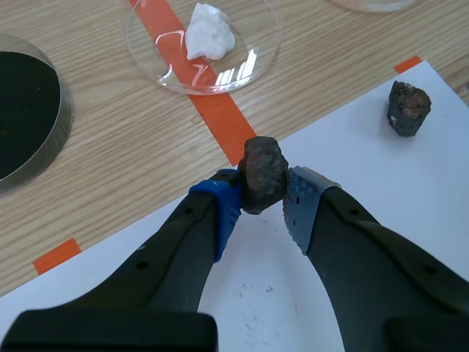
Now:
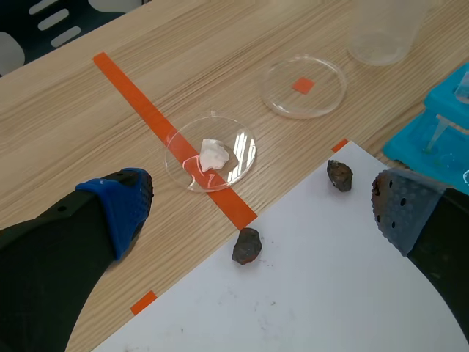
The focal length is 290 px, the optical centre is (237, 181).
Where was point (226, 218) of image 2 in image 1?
[214, 141]
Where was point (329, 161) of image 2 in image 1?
[397, 83]
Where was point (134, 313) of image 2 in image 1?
[38, 271]
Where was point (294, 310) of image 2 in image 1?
[300, 306]
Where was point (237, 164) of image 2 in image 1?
[246, 59]
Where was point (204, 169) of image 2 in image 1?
[190, 55]
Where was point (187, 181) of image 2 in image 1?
[159, 70]
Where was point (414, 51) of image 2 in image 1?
out of view
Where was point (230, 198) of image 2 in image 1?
[226, 111]
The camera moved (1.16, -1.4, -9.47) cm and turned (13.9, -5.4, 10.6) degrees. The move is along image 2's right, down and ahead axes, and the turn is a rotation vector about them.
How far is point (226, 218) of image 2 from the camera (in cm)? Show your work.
Match in image 1: (214, 141)
Lens distortion: small
Corrected for the turn = (214, 141) rotated by (-13.9, 5.4, -10.6) degrees = (241, 214)
Disparity in x = 241 - 226 = 15 px
Pixels from centre = 241 - 237 = 4 px
Depth = (focal length * move right - pixels from centre * move ahead) / disparity = (290 * 1.16 - 4 * (-9.47)) / 15 = (336.4 - (-37.88)) / 15 = 374.28 / 15 = 25.0 cm
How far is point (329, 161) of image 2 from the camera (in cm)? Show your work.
Match in image 1: (397, 83)
Lens distortion: small
Corrected for the turn = (397, 83) rotated by (-13.9, 5.4, -10.6) degrees = (408, 124)
Disparity in x = 408 - 329 = 79 px
Pixels from centre = 408 - 237 = 171 px
Depth = (focal length * move right - pixels from centre * move ahead) / disparity = (290 * 1.16 - 171 * (-9.47)) / 79 = (336.4 - (-1619.37)) / 79 = 1955.77 / 79 = 24.8 cm
